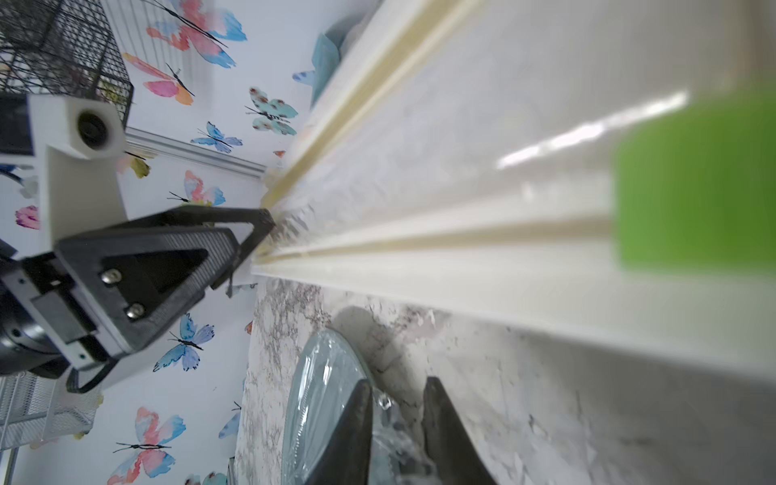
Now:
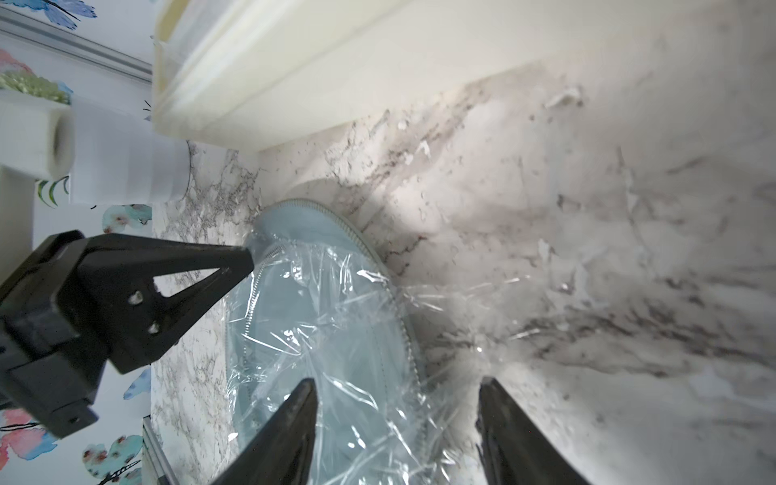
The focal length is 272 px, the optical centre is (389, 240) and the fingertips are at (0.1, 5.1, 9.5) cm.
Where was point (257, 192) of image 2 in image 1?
[321, 297]
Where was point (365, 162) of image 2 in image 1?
[391, 308]
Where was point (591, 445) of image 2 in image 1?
out of view
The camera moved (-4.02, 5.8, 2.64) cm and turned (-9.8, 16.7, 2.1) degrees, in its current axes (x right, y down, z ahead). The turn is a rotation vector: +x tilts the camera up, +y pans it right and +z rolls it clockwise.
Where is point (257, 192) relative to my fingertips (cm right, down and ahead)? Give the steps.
Same point in image 1: (321, 297)
Lens distortion: small, but non-square pixels can throw off triangulation
Depth by eye ~ 26.1 cm
Right of the camera ~ -12.7 cm
Down from the camera ~ -4.4 cm
Offset = (right, down, depth) - fingertips = (-12.7, -4.4, 26.1) - (0.1, 5.1, 9.5) = (-12.8, -9.5, 16.6) cm
Would closing now pinch that exact spot? no
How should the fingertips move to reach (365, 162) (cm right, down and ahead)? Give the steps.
Same point in image 1: (391, 308)
Lens distortion: small, but non-square pixels can throw off triangulation
Depth by eye ~ 16.7 cm
Right of the camera ~ -1.5 cm
Down from the camera ~ -4.5 cm
Offset = (right, down, depth) - fingertips = (-1.5, -4.5, 16.7) - (0.1, 5.1, 9.5) = (-1.6, -9.6, 7.2) cm
Would closing now pinch that exact spot? no
